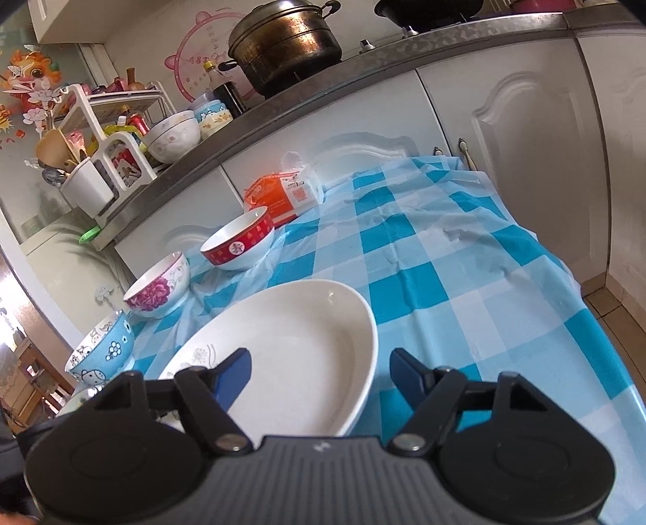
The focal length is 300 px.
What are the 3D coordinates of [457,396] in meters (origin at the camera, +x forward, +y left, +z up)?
(0.073, -0.038, -0.031)

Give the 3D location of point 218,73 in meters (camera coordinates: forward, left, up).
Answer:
(0.633, 0.275, 0.561)

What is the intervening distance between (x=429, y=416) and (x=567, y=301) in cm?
12.7

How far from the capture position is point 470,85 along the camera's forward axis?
1.300 ft

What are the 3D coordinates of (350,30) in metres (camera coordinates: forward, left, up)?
(0.719, -0.095, 0.813)

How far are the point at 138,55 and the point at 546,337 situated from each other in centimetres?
138.3

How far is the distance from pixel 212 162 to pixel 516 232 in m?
0.51

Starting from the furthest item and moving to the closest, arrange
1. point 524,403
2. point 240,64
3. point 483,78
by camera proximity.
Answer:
point 240,64 → point 483,78 → point 524,403

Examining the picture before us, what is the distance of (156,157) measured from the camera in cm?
52.4

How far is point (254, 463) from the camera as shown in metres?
0.05

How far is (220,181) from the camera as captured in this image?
538 mm

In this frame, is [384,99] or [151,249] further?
[151,249]

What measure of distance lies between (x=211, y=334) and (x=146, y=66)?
3.922ft

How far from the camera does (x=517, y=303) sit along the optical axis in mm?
149

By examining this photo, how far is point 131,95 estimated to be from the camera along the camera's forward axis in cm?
59.9

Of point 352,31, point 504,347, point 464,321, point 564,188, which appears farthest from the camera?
point 352,31

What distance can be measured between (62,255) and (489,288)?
34.24 inches

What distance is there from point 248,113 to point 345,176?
20.5 cm

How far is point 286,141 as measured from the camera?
0.49 meters

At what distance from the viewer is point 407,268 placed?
0.761ft

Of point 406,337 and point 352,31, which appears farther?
point 352,31

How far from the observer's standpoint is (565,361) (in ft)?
0.34
